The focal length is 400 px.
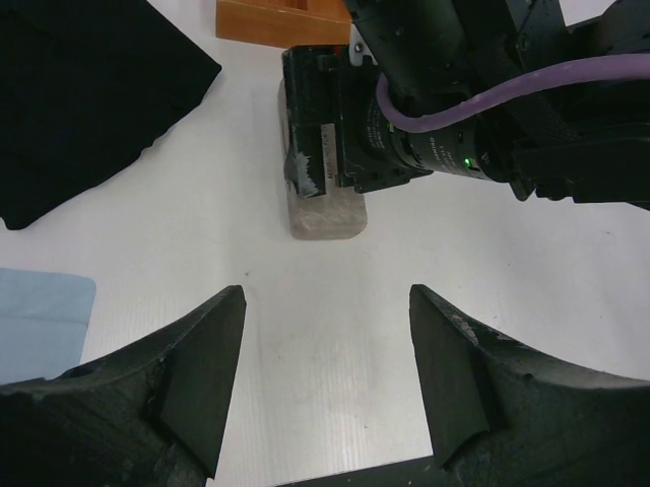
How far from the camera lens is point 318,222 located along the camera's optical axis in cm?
34.3

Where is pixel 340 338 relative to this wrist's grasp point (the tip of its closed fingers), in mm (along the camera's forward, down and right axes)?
(210, 68, 11)

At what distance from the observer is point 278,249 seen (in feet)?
1.200

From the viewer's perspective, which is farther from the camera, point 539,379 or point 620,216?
point 620,216

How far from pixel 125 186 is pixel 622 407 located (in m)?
0.374

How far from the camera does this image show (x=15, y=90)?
303mm

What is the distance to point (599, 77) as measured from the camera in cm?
13.1

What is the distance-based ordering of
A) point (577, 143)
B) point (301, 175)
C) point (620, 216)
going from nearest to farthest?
point (577, 143) → point (301, 175) → point (620, 216)

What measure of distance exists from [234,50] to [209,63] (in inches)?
2.08

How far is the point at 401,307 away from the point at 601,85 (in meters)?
0.277

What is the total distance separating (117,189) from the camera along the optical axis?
0.342 m

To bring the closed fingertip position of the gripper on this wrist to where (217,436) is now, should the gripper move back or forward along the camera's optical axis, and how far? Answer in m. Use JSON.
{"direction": "back", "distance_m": 0.037}

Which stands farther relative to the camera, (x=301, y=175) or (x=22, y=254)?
(x=22, y=254)

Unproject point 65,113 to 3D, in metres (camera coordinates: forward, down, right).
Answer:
(0.312, -0.103, -0.211)

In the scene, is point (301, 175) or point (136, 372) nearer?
point (136, 372)

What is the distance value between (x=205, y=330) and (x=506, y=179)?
0.157 meters

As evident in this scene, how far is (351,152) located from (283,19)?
212 millimetres

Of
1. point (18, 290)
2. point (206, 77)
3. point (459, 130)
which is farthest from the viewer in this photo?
point (206, 77)

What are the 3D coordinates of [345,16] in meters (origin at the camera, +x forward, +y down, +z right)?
(0.447, -0.257, 0.017)

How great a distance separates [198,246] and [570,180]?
0.287 m

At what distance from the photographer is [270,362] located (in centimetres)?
33.8

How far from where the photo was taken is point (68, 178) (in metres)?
0.317

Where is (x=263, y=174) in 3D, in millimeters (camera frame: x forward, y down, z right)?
(381, -66, -65)

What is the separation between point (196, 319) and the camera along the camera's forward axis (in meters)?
0.106

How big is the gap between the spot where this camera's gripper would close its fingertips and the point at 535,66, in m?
0.121

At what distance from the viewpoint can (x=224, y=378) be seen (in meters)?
0.119

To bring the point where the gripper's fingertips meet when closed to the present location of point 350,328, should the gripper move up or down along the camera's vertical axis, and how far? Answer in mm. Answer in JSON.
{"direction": "down", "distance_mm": 59}
